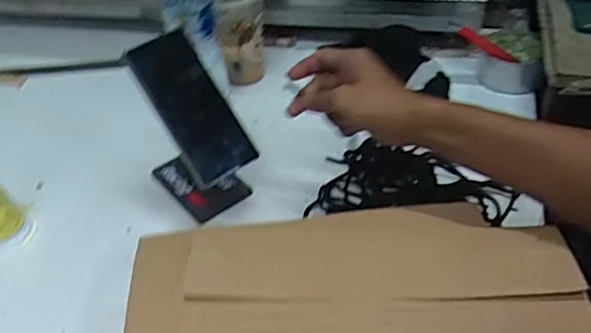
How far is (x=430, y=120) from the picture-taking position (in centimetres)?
50.0

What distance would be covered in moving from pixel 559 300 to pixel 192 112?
1.239 ft

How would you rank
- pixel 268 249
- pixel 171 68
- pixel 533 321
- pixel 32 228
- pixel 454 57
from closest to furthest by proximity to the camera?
pixel 533 321, pixel 268 249, pixel 171 68, pixel 32 228, pixel 454 57

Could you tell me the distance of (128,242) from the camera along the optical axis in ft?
2.063

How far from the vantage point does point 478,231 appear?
0.520 m

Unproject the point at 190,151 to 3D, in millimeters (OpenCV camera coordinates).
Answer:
(-108, -16, 588)

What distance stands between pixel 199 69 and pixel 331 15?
1.046 ft

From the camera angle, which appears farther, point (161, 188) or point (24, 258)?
point (161, 188)

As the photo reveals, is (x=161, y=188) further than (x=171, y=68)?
Yes

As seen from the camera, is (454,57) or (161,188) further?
(454,57)

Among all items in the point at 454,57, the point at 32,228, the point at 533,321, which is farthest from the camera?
the point at 454,57

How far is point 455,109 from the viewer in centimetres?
49.5

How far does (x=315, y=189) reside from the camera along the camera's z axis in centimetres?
68.0

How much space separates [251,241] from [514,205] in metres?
0.297

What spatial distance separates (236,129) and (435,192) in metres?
0.234

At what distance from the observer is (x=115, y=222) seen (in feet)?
2.173

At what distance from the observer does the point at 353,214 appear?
539mm

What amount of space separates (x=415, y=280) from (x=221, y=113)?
265mm

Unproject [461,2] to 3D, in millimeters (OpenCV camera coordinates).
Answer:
(221, -220, 792)

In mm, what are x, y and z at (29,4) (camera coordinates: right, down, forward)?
(-465, -282, 991)

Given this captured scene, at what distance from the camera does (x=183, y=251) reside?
521 millimetres

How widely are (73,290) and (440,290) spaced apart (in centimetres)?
37.8

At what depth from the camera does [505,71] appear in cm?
81.1
